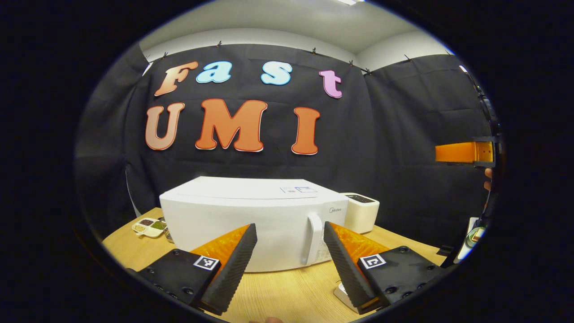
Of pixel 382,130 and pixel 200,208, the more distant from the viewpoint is pixel 382,130.
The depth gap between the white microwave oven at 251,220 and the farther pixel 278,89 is 18.7 inches.
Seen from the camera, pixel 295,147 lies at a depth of 28.9 inches.
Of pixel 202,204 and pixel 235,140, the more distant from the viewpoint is pixel 235,140.
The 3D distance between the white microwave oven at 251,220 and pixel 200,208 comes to 3.6 inches.
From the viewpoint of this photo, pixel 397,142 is 32.1 inches away.
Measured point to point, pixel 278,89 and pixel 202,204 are 29.6 inches apart.
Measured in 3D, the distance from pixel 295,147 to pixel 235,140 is 12.1 inches.
